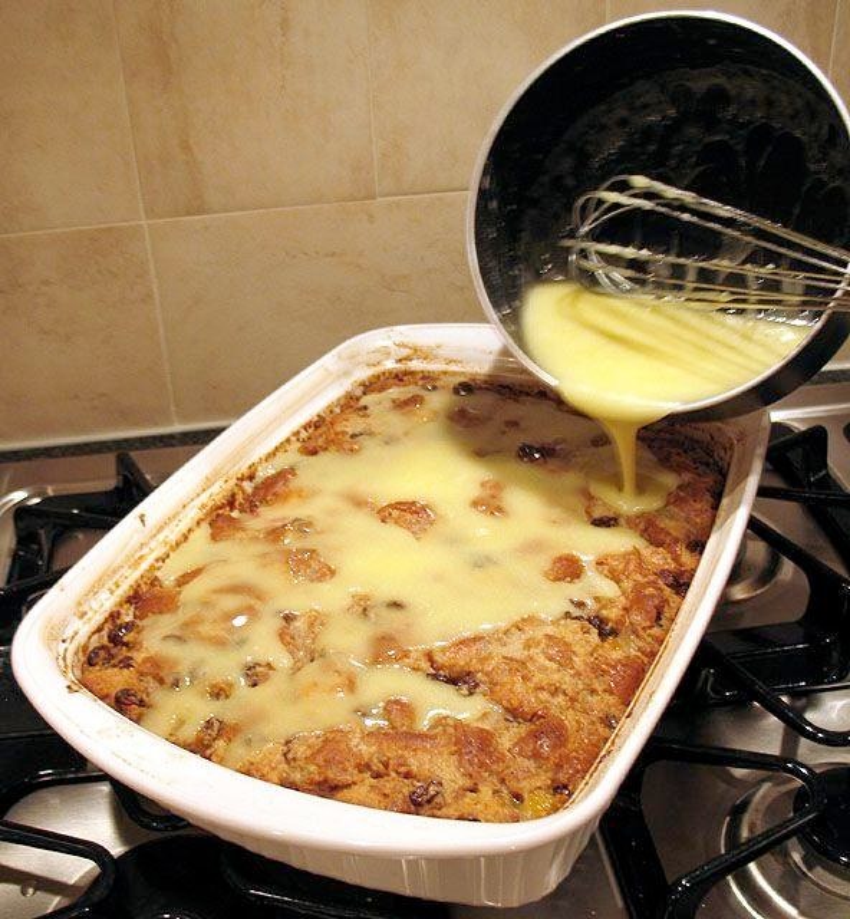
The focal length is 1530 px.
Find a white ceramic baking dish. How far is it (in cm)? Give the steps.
Pixel: (299, 813)
Endpoints: (17, 675), (695, 646)
Apparent span = sqrt((695 - 17)^2 + (675 - 646)^2) = 679 px
Real span: about 24.8 cm
Depth = focal length * real span / apparent span = 1530 * 24.8 / 679 = 55.9 cm
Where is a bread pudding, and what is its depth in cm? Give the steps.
Pixel: (415, 603)
Endpoints: (92, 689), (712, 517)
Apparent span = sqrt((712 - 92)^2 + (689 - 517)^2) = 643 px
Real span: about 26.7 cm
Depth = focal length * real span / apparent span = 1530 * 26.7 / 643 = 63.5 cm
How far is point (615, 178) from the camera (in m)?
0.697
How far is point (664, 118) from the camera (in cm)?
69.6
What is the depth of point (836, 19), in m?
0.804
